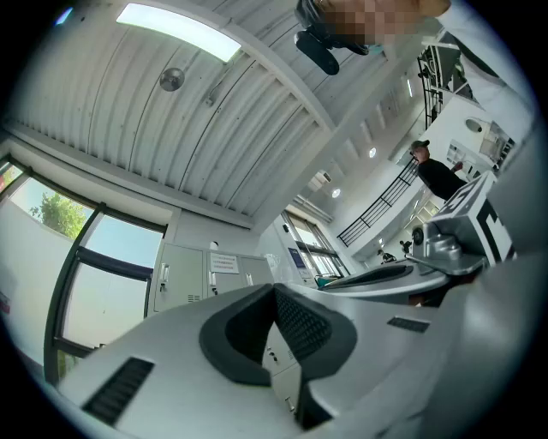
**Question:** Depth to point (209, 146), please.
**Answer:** 129 cm

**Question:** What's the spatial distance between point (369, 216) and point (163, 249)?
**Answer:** 739 cm

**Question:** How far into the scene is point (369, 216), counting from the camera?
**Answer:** 557 cm

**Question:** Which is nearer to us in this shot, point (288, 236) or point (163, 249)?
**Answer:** point (163, 249)

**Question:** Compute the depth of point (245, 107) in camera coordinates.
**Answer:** 113 cm

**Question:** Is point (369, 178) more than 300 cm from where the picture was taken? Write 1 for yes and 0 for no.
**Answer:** 1

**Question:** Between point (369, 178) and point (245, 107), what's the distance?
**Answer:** 716 cm

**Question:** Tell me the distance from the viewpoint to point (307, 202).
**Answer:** 552 cm

